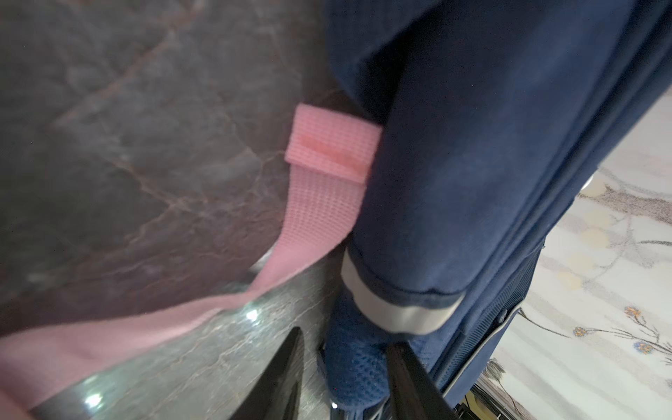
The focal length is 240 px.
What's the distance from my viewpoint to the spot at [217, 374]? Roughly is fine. 9cm
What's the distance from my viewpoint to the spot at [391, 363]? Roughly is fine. 8cm
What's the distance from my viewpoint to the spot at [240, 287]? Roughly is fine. 8cm
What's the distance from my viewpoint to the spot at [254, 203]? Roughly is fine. 7cm
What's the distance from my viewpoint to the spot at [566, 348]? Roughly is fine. 52cm
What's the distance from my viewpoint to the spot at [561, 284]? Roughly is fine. 50cm
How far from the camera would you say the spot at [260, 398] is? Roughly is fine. 6cm
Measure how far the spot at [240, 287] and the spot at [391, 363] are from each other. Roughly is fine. 6cm
